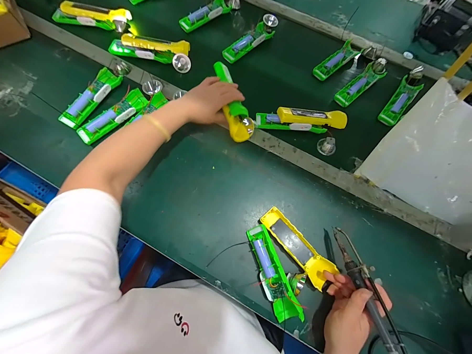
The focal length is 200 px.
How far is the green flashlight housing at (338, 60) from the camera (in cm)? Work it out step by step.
Edge pixels: (312, 74), (350, 42)
True size ≈ 13.8 cm
Size in pixels = √((350 - 312)² + (74 - 42)²) = 50 px
Distance from the camera = focal length × true size / size in pixels = 200 × 13.8 / 50 = 55.2 cm
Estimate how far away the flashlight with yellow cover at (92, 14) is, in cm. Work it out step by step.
Edge pixels: (57, 8), (131, 20)
True size ≈ 20.4 cm
Size in pixels = √((131 - 57)² + (20 - 8)²) = 75 px
Distance from the camera = focal length × true size / size in pixels = 200 × 20.4 / 75 = 54.4 cm
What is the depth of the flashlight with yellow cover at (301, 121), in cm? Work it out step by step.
Edge pixels: (255, 116), (347, 122)
True size ≈ 21.4 cm
Size in pixels = √((347 - 255)² + (122 - 116)²) = 92 px
Distance from the camera = focal length × true size / size in pixels = 200 × 21.4 / 92 = 46.5 cm
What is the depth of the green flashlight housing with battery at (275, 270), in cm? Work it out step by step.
Edge pixels: (258, 225), (303, 322)
True size ≈ 19.3 cm
Size in pixels = √((303 - 258)² + (322 - 225)²) = 107 px
Distance from the camera = focal length × true size / size in pixels = 200 × 19.3 / 107 = 36.1 cm
